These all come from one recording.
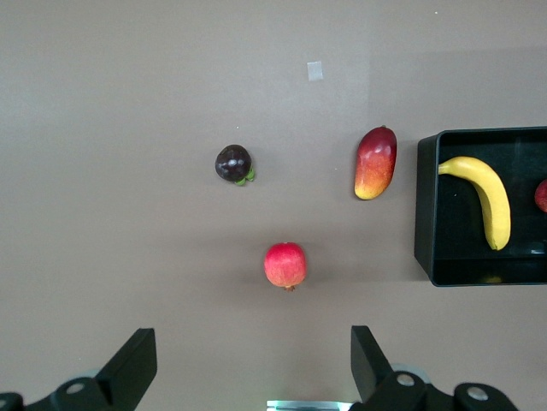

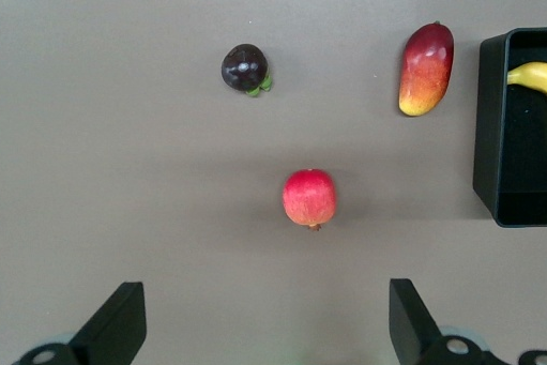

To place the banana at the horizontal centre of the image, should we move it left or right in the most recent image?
left

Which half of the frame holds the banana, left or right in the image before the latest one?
right

